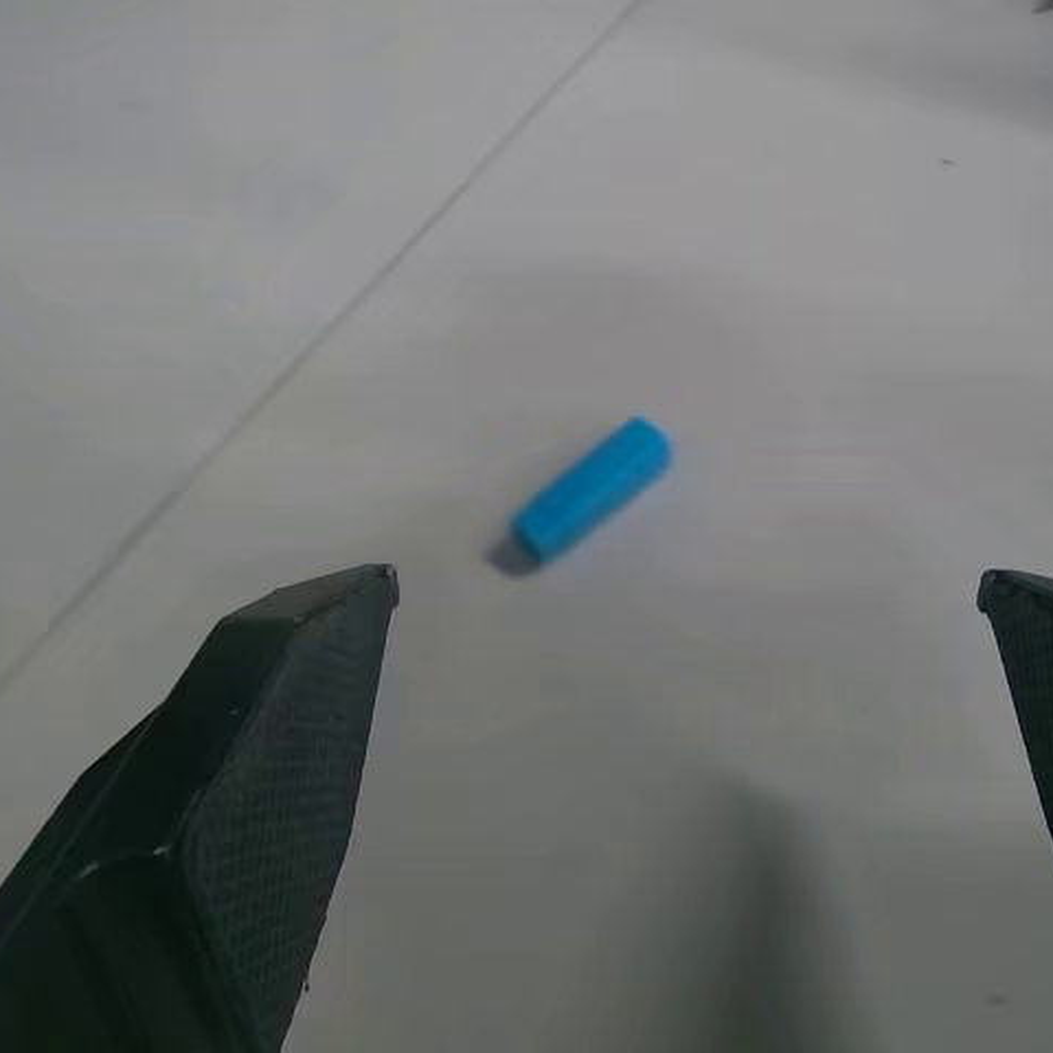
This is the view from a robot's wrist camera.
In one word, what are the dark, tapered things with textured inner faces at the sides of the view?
Gripper
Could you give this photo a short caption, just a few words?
Small blue cylinder between open gripper jaws
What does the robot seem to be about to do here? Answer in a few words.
Pick up a small object
